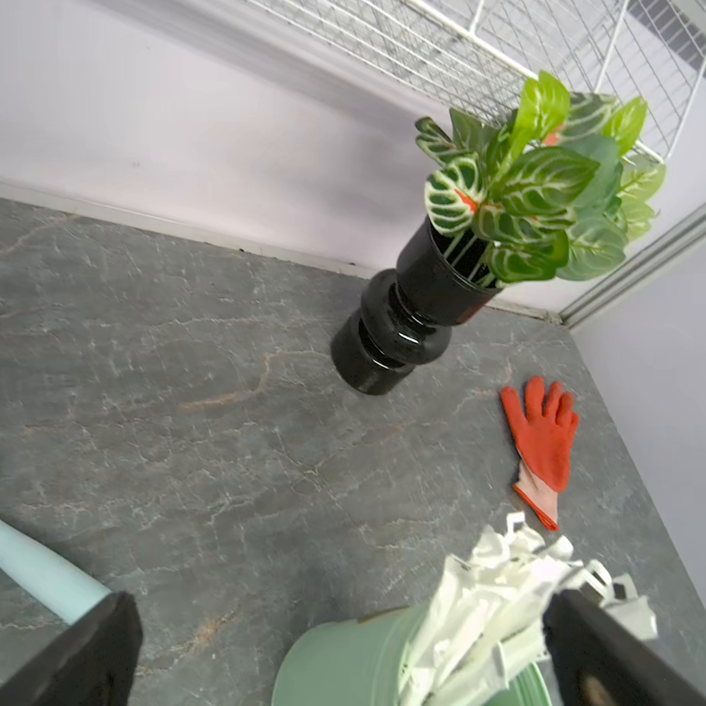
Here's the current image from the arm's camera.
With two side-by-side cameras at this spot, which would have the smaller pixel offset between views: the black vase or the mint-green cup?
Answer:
The black vase.
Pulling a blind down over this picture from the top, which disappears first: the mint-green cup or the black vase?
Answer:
The black vase.
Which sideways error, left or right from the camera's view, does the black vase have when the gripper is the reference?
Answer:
Right.
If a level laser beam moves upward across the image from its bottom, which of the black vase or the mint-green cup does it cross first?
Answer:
The mint-green cup.
